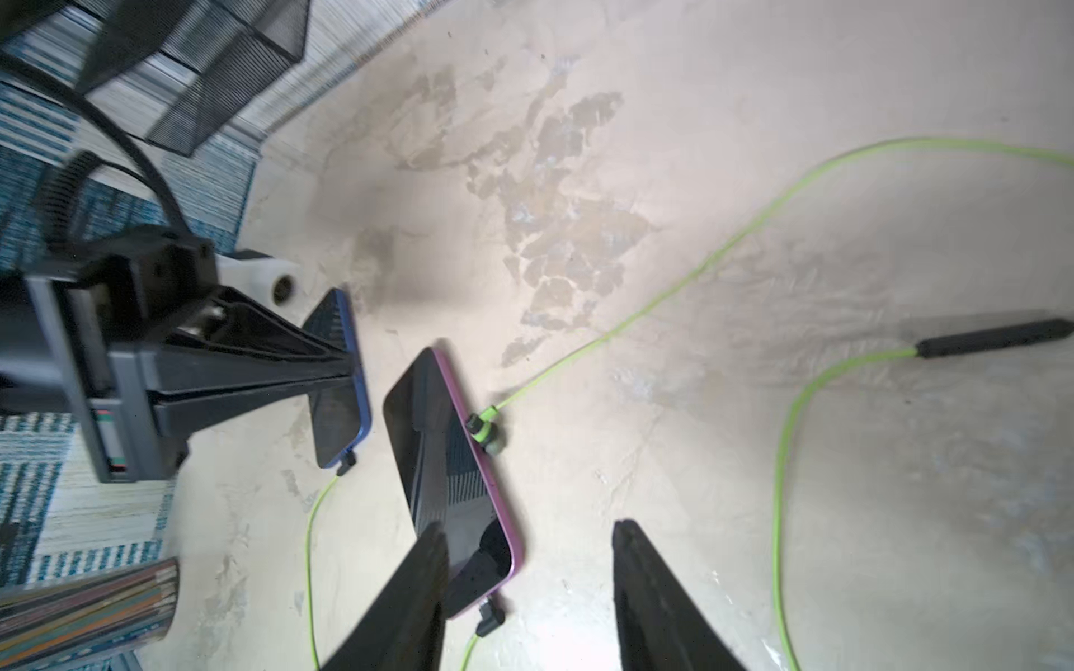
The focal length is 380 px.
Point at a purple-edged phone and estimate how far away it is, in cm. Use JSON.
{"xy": [449, 485], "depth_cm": 24.0}
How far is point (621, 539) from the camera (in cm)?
8.8
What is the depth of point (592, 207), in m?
0.229
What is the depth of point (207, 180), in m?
0.631
